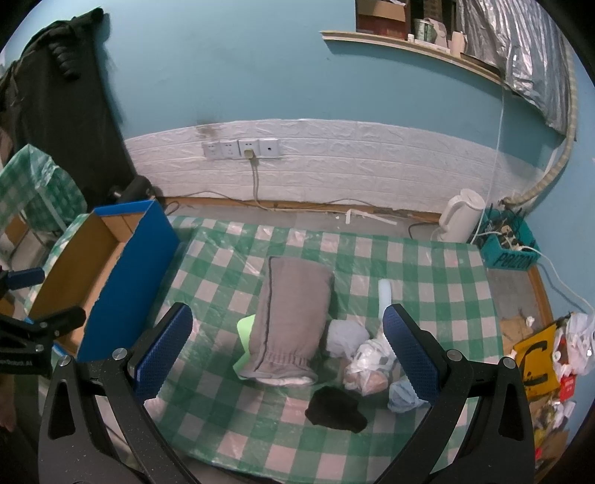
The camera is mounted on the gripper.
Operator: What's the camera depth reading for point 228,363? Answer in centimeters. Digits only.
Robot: 27.9
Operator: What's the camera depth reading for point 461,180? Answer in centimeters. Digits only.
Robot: 73.1
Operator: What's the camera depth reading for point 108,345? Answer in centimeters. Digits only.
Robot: 21.7
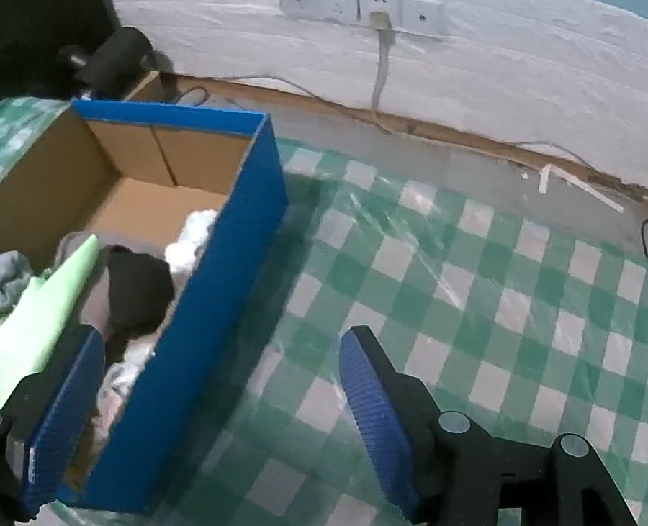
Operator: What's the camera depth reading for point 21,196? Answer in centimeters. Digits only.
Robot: 33.9
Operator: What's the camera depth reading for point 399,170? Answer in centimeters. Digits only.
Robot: 93.2
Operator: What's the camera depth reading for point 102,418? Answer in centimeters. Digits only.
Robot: 27.3
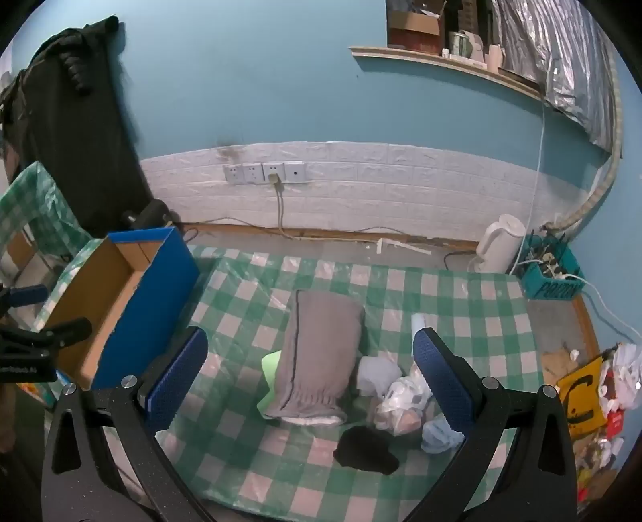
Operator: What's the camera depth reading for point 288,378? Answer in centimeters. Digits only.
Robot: 25.0
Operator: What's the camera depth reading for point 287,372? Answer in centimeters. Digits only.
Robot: 26.0
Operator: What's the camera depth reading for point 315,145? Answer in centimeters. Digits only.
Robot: 77.3
